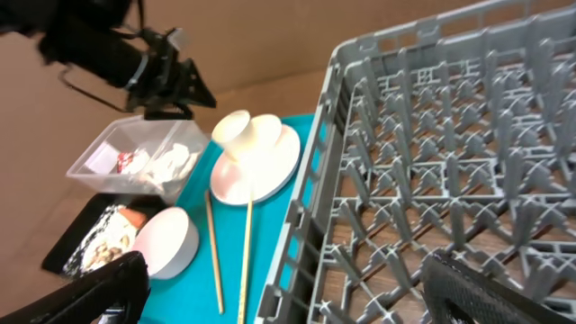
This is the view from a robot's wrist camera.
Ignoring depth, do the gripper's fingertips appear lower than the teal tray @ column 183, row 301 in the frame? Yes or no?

no

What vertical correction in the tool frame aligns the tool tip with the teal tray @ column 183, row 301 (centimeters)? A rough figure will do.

30 centimeters down

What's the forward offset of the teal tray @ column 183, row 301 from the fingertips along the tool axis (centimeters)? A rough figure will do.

around 23 centimeters

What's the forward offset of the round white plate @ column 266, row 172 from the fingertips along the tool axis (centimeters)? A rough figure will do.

around 36 centimeters

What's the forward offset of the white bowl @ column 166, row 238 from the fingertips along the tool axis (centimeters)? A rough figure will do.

around 30 centimeters

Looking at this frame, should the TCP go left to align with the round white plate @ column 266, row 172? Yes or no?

yes

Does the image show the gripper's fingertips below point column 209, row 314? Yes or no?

no

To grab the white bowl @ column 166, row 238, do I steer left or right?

left

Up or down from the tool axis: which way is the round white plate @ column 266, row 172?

down

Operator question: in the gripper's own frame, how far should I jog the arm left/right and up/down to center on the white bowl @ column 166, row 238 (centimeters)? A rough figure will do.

19 centimeters left / 23 centimeters down

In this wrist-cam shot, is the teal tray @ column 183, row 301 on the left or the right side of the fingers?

left

